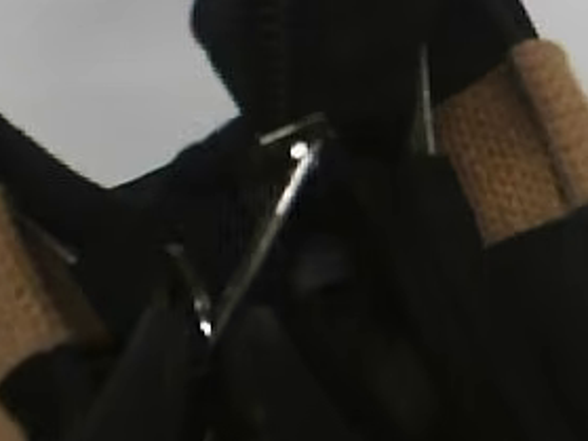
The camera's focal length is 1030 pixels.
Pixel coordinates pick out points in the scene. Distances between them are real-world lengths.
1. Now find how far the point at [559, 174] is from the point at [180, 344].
They're about 9.4 centimetres apart.
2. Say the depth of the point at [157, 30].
35.6 centimetres or so.
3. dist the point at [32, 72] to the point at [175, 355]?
Straight line: 26.2 centimetres.
